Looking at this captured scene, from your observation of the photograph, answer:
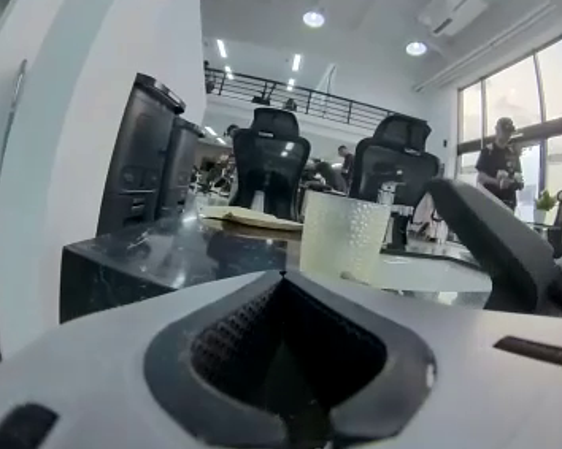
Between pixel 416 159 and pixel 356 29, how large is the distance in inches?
233.23

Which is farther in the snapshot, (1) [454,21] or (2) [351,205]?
(1) [454,21]

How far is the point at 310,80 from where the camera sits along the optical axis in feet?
18.369

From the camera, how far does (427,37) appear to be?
4.300m

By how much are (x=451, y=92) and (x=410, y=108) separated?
154.9cm

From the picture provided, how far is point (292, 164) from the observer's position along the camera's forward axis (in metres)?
1.395

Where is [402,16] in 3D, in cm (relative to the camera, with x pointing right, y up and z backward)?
(302.4, 477.2, -391.9)

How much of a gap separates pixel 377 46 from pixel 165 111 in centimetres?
644.3

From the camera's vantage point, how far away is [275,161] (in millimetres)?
1411

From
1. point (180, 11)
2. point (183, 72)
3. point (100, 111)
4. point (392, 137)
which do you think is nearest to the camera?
point (100, 111)

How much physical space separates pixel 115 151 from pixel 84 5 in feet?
2.121

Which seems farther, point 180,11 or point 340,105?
point 340,105

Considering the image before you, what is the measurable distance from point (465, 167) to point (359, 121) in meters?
3.454

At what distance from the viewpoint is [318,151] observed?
232.48 inches

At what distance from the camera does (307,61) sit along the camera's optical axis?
17.213 ft

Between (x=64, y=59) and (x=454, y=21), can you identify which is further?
(x=454, y=21)

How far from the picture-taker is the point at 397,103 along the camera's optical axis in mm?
5604

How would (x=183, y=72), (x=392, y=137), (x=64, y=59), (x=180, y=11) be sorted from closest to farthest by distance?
(x=64, y=59) → (x=392, y=137) → (x=180, y=11) → (x=183, y=72)

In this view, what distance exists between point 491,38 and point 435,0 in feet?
5.173

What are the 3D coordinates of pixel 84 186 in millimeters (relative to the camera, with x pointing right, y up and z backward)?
(-570, 78, -582)

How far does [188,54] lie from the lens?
233.6 cm

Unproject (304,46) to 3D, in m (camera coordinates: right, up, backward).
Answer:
(0.611, 4.471, -4.945)

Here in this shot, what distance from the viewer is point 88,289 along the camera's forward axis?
0.608 feet
